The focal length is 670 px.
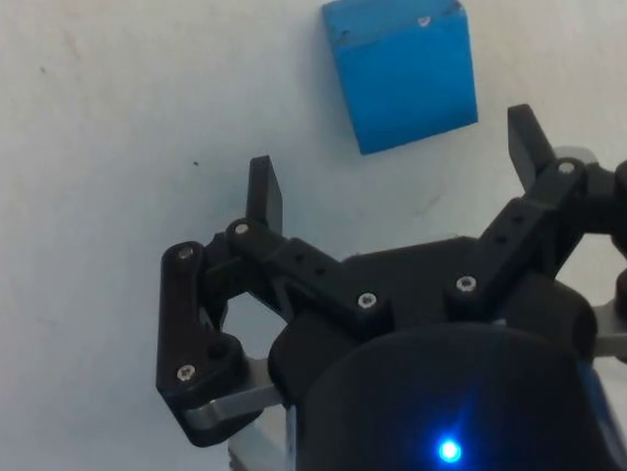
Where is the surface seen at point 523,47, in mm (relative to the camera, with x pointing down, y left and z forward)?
(-86, -96, 311)

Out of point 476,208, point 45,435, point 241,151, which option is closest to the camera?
point 241,151

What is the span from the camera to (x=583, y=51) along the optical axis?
31.5 cm

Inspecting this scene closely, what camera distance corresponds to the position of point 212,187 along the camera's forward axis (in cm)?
34.0

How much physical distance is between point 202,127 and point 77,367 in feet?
0.608

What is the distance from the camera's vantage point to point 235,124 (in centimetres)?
31.9

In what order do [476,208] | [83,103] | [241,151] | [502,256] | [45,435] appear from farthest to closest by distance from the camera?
1. [45,435]
2. [476,208]
3. [241,151]
4. [83,103]
5. [502,256]

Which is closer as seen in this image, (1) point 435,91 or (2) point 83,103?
(1) point 435,91

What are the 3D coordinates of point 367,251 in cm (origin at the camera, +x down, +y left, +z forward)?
(0.9, -3.1, 37.8)

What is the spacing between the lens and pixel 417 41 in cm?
25.1

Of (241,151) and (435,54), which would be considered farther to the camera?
(241,151)

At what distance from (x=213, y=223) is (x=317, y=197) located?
0.057 m

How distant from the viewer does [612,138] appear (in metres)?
0.348

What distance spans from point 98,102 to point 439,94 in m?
0.153

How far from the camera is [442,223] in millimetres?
371

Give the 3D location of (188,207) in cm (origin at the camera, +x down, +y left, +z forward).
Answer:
(-1.5, 6.5, 34.6)

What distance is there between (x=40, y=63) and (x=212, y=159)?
8.7cm

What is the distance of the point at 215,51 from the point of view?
0.970 ft

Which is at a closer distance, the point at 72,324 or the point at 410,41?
the point at 410,41

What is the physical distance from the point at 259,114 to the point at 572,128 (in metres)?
0.158

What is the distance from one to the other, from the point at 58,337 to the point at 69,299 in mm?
32

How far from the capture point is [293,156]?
1.094 feet

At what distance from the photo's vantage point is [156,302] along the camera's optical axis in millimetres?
384
